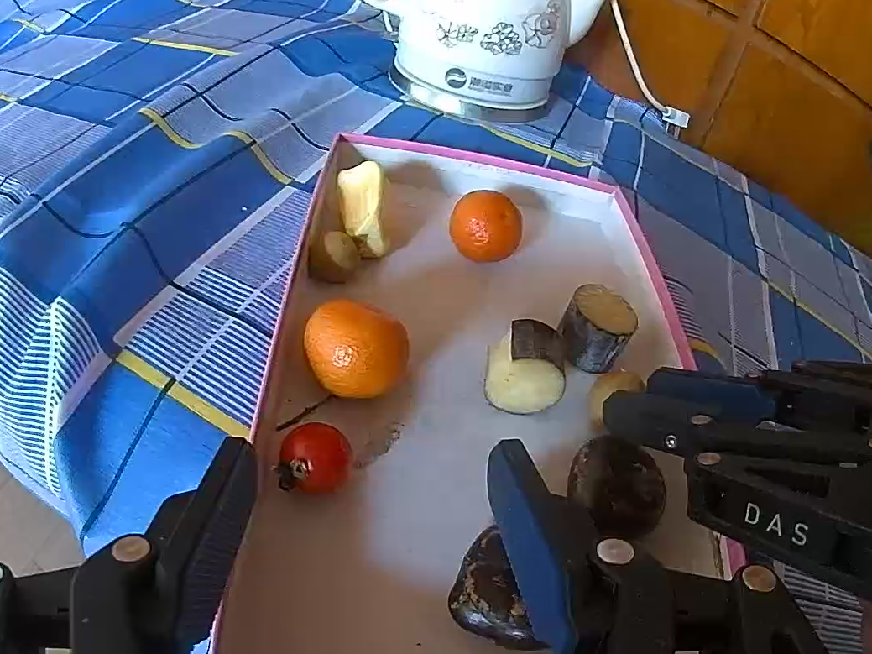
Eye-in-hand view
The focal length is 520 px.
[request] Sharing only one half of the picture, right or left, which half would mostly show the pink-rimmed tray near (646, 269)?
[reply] right
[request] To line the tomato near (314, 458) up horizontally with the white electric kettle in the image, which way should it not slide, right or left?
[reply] left
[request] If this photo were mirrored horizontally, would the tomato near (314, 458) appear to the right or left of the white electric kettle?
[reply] right
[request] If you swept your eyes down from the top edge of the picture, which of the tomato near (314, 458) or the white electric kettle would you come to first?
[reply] the white electric kettle
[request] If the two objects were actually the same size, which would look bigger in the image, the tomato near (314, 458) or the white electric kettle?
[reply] the tomato
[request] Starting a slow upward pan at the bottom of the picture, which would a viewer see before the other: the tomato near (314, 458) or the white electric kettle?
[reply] the tomato
